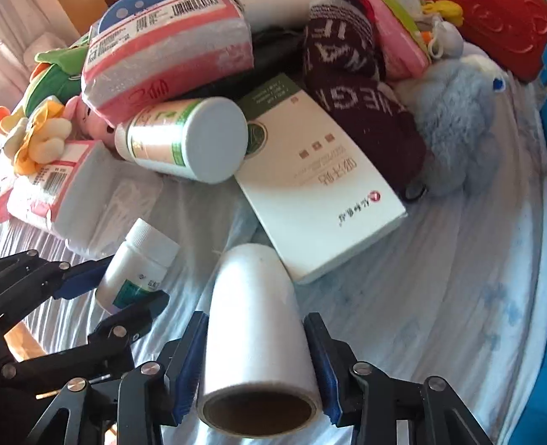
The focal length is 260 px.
1. Locate a white box and estimate the distance from the camera (centimeters).
(317, 174), 14.0 cm
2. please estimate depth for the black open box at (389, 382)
not visible
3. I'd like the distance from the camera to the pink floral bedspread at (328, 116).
no pink floral bedspread in view
